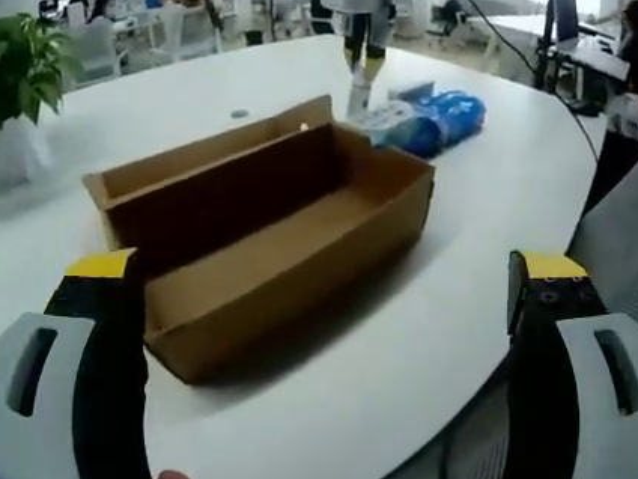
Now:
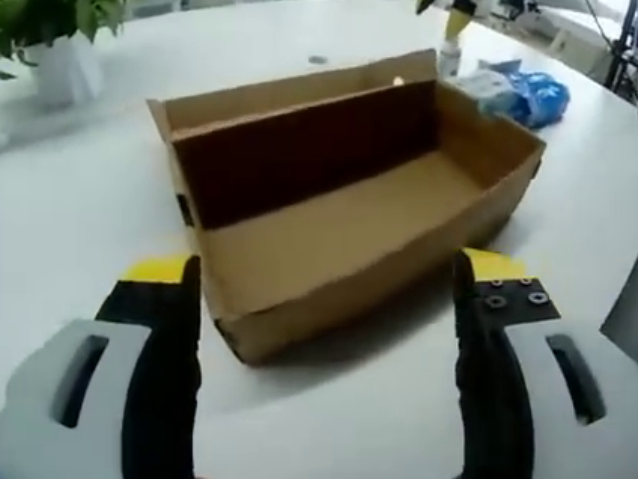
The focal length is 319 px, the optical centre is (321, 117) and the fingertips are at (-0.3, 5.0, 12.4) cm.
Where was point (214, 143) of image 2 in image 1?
[142, 207]
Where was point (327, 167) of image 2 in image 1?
[241, 215]
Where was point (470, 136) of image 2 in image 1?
[368, 168]
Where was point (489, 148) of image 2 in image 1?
[383, 177]
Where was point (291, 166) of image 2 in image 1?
[207, 218]
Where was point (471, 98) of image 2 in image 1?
[365, 135]
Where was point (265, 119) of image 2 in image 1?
[185, 179]
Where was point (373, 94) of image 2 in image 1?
[278, 143]
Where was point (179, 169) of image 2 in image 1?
[114, 234]
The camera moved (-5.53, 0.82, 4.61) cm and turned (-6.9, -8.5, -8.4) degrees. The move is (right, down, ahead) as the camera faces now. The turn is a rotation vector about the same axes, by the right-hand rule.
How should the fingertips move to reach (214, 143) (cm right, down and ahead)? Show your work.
In image 1: (142, 207)
Lens distortion: too large to triangulate
Depth: about 24.6 cm
Right of the camera: about -8.6 cm
Down from the camera: about 2.1 cm
Offset = (right, down, depth) - fingertips = (-8.6, 2.1, 24.6) - (-0.3, 5.0, 12.4) = (-8.3, -2.9, 12.2) cm
Between the fingers? no
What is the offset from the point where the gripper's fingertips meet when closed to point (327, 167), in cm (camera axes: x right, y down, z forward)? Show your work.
In image 1: (241, 215)
Lens distortion: too large to triangulate
Depth: about 31.3 cm
Right of the camera = (x - centre x) * depth / focal length = (327 - 321) * 31.3 / 319 = 0.6 cm
Down from the camera = (y - centre y) * depth / focal length = (167 - 117) * 31.3 / 319 = 4.9 cm
Offset = (right, down, depth) - fingertips = (0.6, 4.9, 31.3) - (-0.3, 5.0, 12.4) = (0.9, -0.1, 18.9) cm
Between the fingers? no
